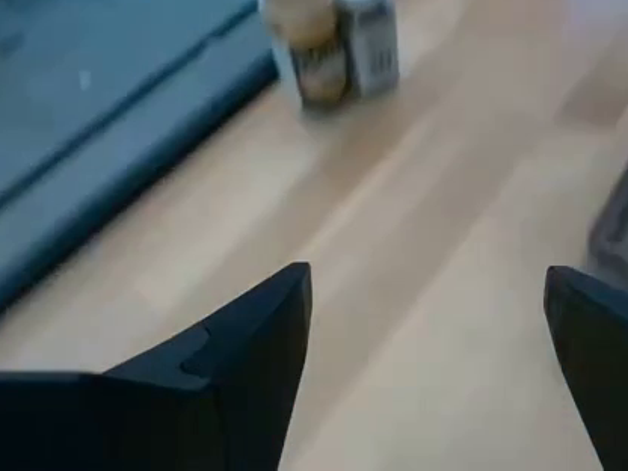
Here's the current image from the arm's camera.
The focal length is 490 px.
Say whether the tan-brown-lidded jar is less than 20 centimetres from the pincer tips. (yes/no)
no

